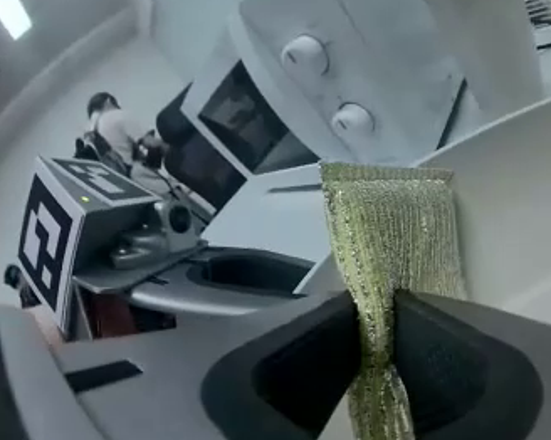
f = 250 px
Query: how far away is point (257,277) from the camera in this shot
I need it in millimetres. Answer in a sentence.
Result: The distance between the lens and point (257,277) is 178 mm.
Query: What's the length of the vector from point (296,120) to point (257,277)? I need it in millimetres. Tell me briefly.
Result: Straight-line distance, point (296,120) to point (257,277): 165 mm.
Query: Looking at this photo, what's the depth of point (499,151)? I need it in millimetres. Answer in a sentence.
Result: Point (499,151) has a depth from the camera of 95 mm.
Query: How much distance separates the camera from point (365,363)? I need it in millimetres. Answer in a sentence.
Result: The distance between the camera and point (365,363) comes out to 103 mm.
Query: What's the length of the vector from point (365,363) to point (499,151)? I need it in millimetres. Answer in a sentence.
Result: The real-world distance between point (365,363) and point (499,151) is approximately 126 mm.
